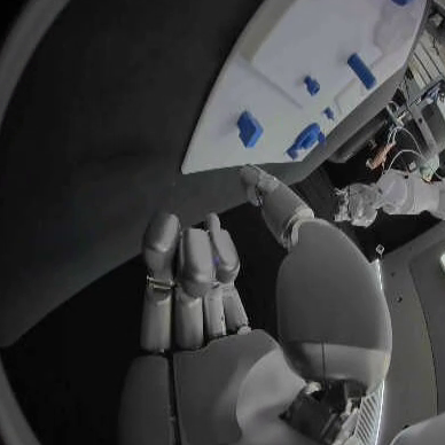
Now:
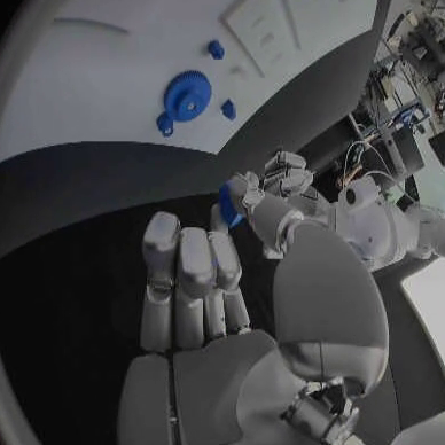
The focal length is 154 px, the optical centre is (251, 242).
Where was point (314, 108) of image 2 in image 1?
[361, 116]
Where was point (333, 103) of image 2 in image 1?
[373, 108]
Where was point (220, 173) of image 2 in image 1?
[294, 172]
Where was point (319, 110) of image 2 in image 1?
[364, 116]
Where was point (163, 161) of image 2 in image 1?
[273, 171]
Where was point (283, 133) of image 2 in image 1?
[338, 137]
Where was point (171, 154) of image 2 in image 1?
[279, 166]
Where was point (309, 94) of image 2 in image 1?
[360, 111]
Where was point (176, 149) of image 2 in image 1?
[283, 163]
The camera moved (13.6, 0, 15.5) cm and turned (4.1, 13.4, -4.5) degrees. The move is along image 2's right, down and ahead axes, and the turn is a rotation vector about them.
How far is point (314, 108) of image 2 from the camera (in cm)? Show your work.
Same point in image 1: (361, 116)
Lens distortion: too large to triangulate
Estimated depth ≈ 35.0 cm
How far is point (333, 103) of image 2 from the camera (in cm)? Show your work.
Same point in image 1: (373, 108)
Lens distortion: too large to triangulate
Estimated depth ≈ 36.1 cm
